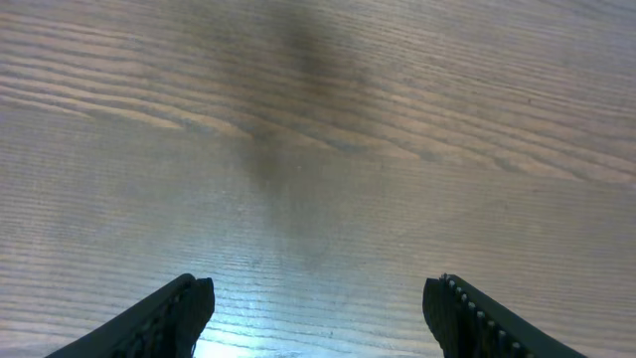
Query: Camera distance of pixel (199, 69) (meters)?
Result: 0.292 metres
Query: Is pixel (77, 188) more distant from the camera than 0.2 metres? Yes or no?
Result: yes
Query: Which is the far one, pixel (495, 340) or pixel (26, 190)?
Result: pixel (26, 190)
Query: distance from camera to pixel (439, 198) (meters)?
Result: 0.314 metres
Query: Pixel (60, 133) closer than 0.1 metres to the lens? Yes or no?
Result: no
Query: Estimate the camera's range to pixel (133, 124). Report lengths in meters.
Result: 0.278 metres
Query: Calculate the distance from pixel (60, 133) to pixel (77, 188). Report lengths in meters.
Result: 0.049 metres
